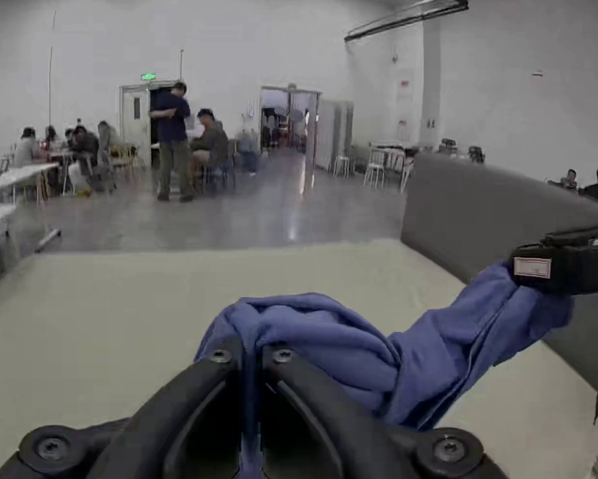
[request] Q: distance between the surface at (29, 55) and the surface at (392, 92)? Reply in plain English.
[reply] A straight line from the surface at (29, 55) to the surface at (392, 92) would be 10.41 meters long.
[request] distance camera the surface at (89, 28)
Reply in plain English.
[reply] The surface at (89, 28) lies at roughly 3.82 meters from the camera.
[request] The surface at (391, 33) and the surface at (25, 96): distance? Reply in plain English.
[reply] The straight-line distance between the surface at (391, 33) and the surface at (25, 96) is 10.65 meters.
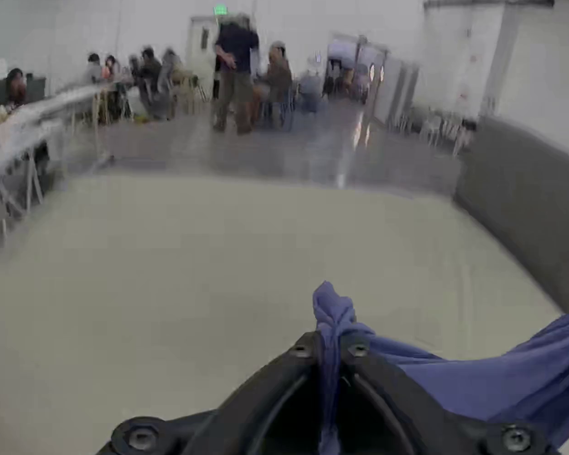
[request] Q: distance between the surface at (197, 136) and the surface at (206, 48)? Reply in plain English.
[reply] A straight line from the surface at (197, 136) to the surface at (206, 48) would be 3.69 meters long.
[request] distance camera the surface at (172, 210)
Reply in plain English.
[reply] The surface at (172, 210) lies at roughly 0.86 meters from the camera.
[request] The surface at (247, 104) and the surface at (317, 186): distance? Reply in plain English.
[reply] The straight-line distance between the surface at (247, 104) and the surface at (317, 186) is 2.81 meters.
